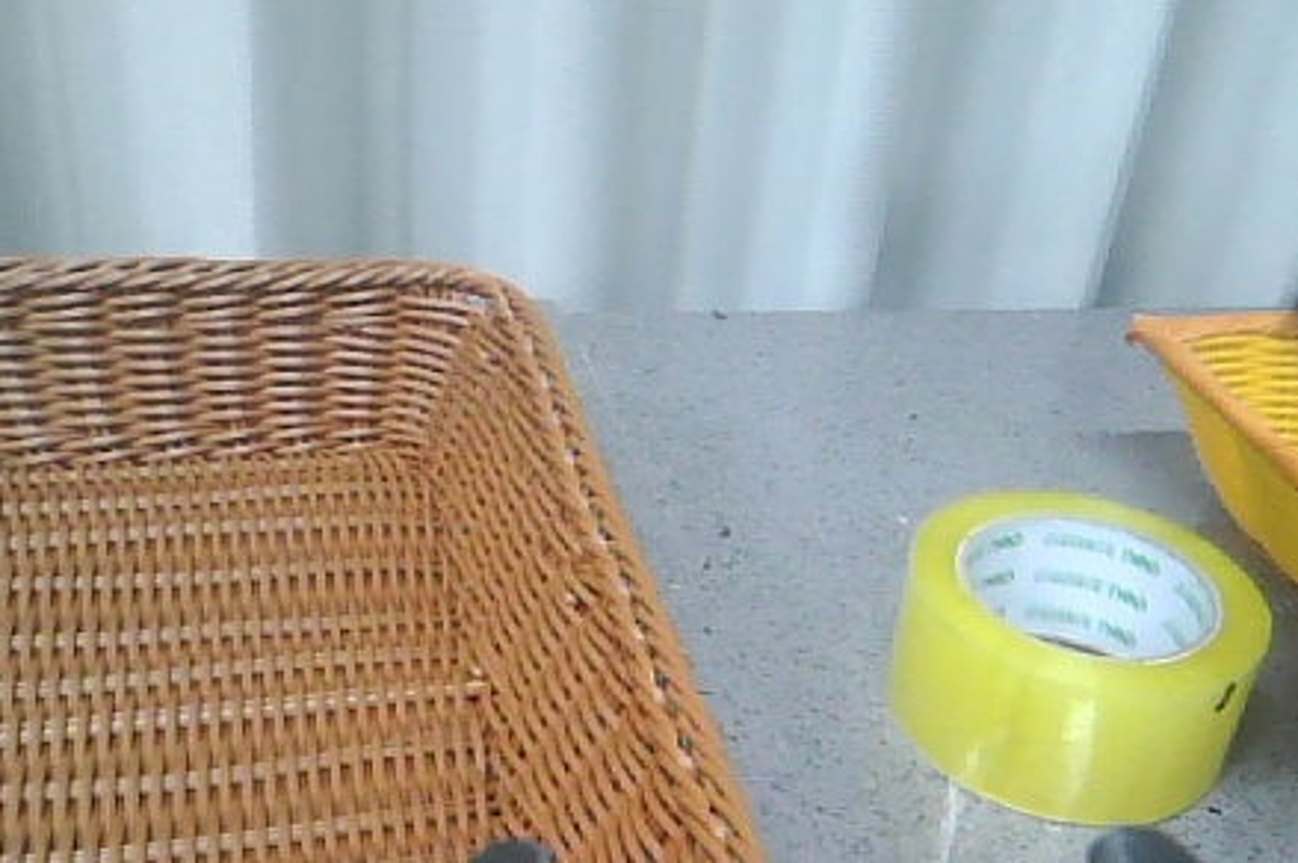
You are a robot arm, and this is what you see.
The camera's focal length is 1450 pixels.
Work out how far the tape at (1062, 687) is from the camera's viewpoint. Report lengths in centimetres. 40.1cm
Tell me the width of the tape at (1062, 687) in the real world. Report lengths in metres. 0.102m
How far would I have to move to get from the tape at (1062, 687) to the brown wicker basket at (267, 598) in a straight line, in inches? 9.0in
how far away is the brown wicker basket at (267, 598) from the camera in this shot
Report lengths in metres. 0.420m
